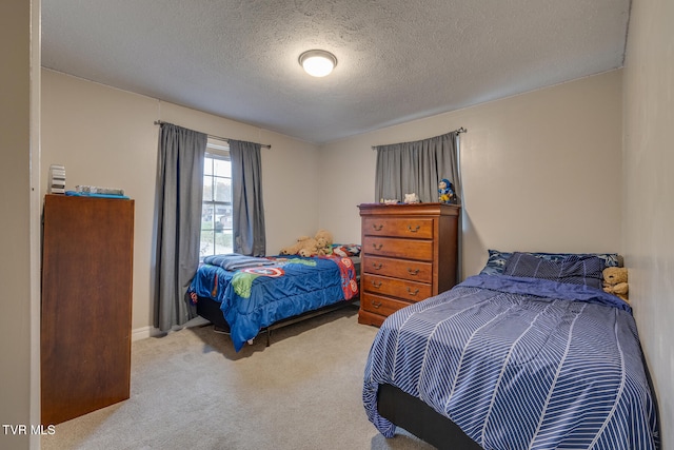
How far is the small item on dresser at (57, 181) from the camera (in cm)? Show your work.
Edge pixels: (57, 165), (56, 193)
Actual size ≈ 19.3 cm
Apparent size = sqrt((57 - 56)^2 + (193 - 165)^2) = 28 px
Focal length ≈ 290 px
Distance = focal length * actual size / apparent size = 290 * 19.3 / 28 = 199.9 cm
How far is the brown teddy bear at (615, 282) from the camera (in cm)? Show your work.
Edge pixels: (625, 267), (625, 301)
Actual size ≈ 23.7 cm
Apparent size = 301 - 267 = 34 px
Distance = focal length * actual size / apparent size = 290 * 23.7 / 34 = 202.1 cm
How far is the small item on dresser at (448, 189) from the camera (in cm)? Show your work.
Edge pixels: (446, 178), (446, 203)
Actual size ≈ 27.7 cm
Apparent size = 203 - 178 = 25 px
Distance = focal length * actual size / apparent size = 290 * 27.7 / 25 = 321.3 cm
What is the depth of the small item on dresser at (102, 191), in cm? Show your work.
Edge pixels: (74, 188), (124, 192)
Actual size ≈ 34.4 cm
Apparent size = sqrt((124 - 74)^2 + (192 - 188)^2) = 50 px
Distance = focal length * actual size / apparent size = 290 * 34.4 / 50 = 199.5 cm
